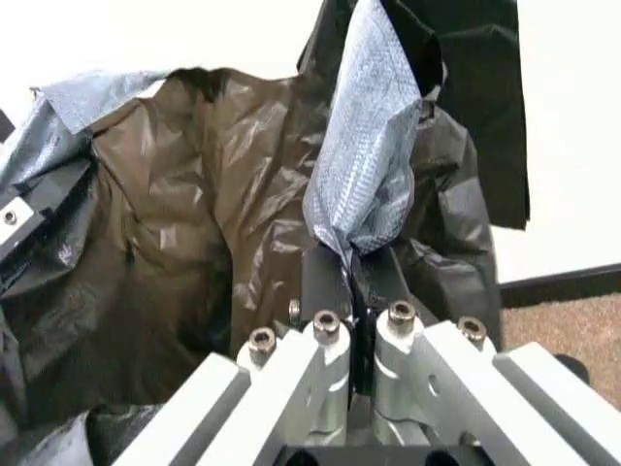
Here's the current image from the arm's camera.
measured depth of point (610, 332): 52.3 centimeters
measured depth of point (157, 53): 52.3 centimeters
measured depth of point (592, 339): 53.0 centimeters
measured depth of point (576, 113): 43.4 centimeters
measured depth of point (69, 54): 55.7 centimeters
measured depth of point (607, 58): 39.7 centimeters
